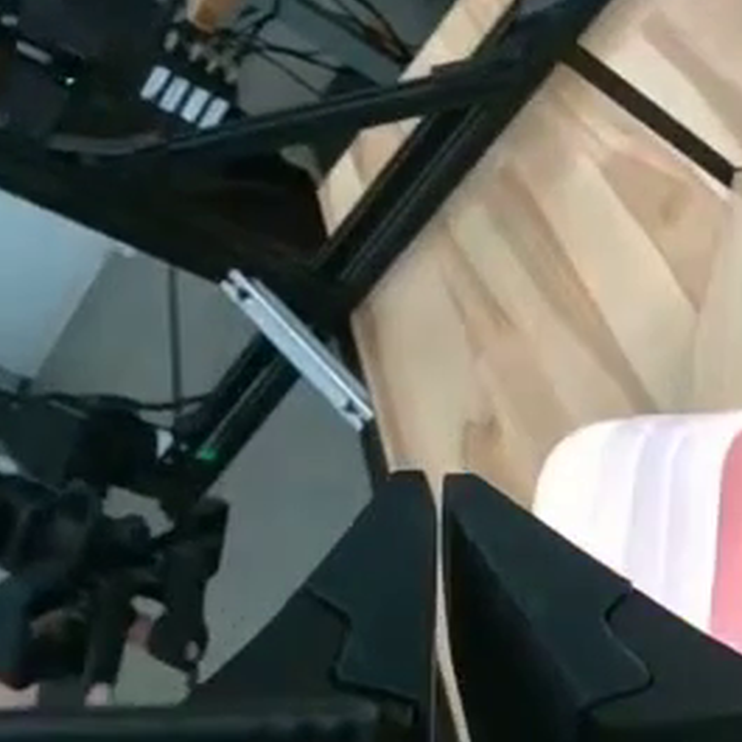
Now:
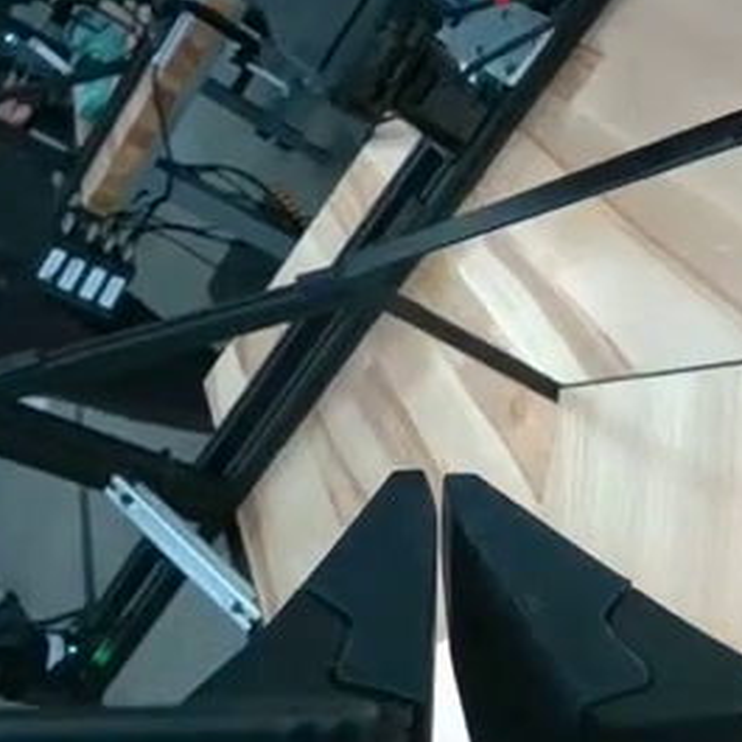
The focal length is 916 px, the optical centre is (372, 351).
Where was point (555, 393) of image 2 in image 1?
[729, 176]
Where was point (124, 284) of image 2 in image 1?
[227, 107]
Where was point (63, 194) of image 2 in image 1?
[167, 9]
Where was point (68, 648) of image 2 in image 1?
[176, 441]
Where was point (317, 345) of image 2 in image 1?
[448, 143]
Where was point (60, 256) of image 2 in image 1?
[162, 75]
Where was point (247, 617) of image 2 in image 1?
[360, 416]
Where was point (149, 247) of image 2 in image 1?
[253, 70]
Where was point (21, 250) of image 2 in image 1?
[123, 67]
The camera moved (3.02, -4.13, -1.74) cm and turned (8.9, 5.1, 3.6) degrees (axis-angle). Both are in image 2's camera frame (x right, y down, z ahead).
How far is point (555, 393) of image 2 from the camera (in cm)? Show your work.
Same point in image 1: (729, 176)
Lens distortion: small
Corrected for the turn = (729, 176) rotated by (-8.9, -5.1, -3.6) degrees = (626, 305)
Disparity in y = 305 - 393 = -88 px
Pixels from centre = 305 - 351 = -46 px
Depth = (focal length × move down - pixels from centre × move ahead) / disparity = (916 × (-4.13) - (-46) × (-1.74)) / (-88) = (-3783.08 - 80.04) / (-88) = -3863.12 / (-88) = 43.9 cm
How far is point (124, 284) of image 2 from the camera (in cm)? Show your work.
Same point in image 1: (227, 107)
Lens distortion: small
Corrected for the turn = (227, 107) rotated by (-8.9, -5.1, -3.6) degrees = (137, 263)
Disparity in y = 263 - 284 = -21 px
Pixels from centre = 263 - 351 = -88 px
Depth = (focal length × move down - pixels from centre × move ahead) / disparity = (916 × (-4.13) - (-88) × (-1.74)) / (-21) = (-3783.08 - 153.12) / (-21) = -3936.2 / (-21) = 187.4 cm
